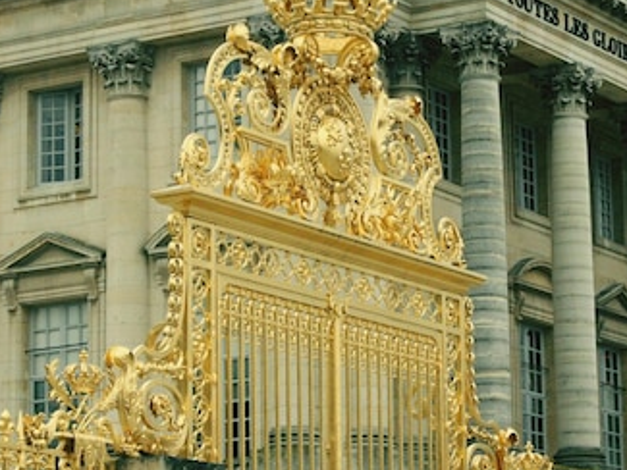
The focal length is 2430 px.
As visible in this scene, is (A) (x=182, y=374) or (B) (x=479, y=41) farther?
(B) (x=479, y=41)

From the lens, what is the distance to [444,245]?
14942 mm

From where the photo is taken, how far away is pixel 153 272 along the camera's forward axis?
40552 millimetres

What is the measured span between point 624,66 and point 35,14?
428 inches

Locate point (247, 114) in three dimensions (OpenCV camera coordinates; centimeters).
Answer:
(-36, -67, 1346)

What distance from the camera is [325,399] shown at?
1351 cm

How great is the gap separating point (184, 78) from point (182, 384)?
1143 inches

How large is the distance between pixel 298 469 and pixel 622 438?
1359 inches

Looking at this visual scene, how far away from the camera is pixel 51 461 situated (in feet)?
38.1

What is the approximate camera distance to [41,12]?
140 ft

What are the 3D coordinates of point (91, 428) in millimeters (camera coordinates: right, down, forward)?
(-1080, 943, 11854)

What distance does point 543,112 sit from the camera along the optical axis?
148ft

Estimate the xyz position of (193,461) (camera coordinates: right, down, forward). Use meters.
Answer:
(-0.60, 1.13, 12.13)

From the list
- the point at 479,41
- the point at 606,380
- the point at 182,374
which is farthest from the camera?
the point at 606,380

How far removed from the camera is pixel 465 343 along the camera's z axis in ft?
49.4

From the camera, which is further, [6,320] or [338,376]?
[6,320]

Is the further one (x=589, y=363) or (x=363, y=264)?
(x=589, y=363)

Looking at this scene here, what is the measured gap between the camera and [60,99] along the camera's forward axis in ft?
141

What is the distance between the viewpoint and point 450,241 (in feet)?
49.1

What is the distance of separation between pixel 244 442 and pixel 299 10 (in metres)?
2.78

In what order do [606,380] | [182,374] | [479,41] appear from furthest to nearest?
[606,380] → [479,41] → [182,374]

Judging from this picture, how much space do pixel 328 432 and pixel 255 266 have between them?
40.9 inches

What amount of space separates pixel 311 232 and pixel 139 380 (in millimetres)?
1822
